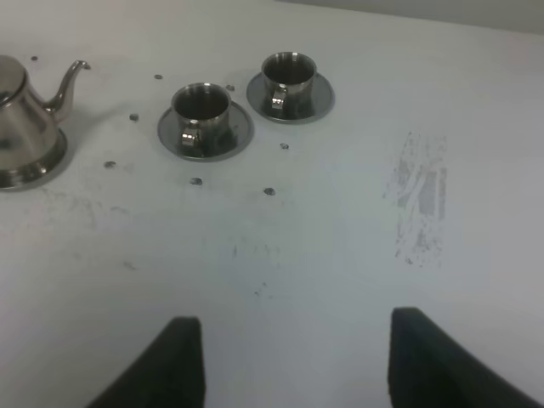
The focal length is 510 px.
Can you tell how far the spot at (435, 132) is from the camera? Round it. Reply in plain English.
Somewhere near 53 centimetres.
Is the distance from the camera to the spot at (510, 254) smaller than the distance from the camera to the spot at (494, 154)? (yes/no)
yes
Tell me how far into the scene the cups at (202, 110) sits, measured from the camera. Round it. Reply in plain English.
I'd say 51 centimetres.
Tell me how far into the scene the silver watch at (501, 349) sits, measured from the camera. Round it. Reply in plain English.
I can't tell, because I don't see any silver watch.
